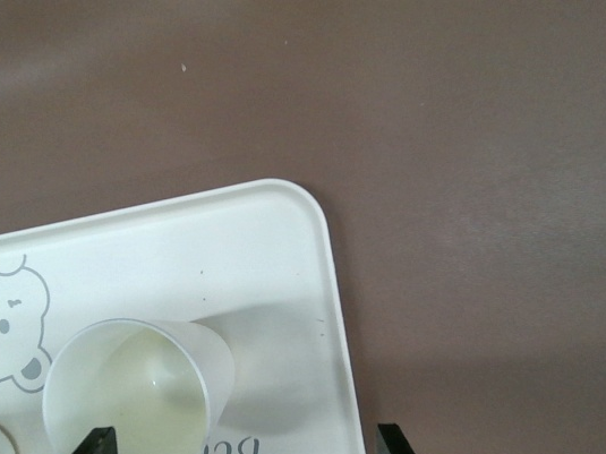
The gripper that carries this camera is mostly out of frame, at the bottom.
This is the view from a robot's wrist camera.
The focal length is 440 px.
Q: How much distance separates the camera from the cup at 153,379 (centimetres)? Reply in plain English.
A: The cup at 153,379 sits about 27.1 centimeters away.
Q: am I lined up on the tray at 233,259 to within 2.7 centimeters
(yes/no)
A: No
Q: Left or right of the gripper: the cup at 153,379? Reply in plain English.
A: Left for the cup at 153,379.
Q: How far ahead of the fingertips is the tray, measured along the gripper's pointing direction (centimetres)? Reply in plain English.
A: The tray is 10.6 centimeters ahead.
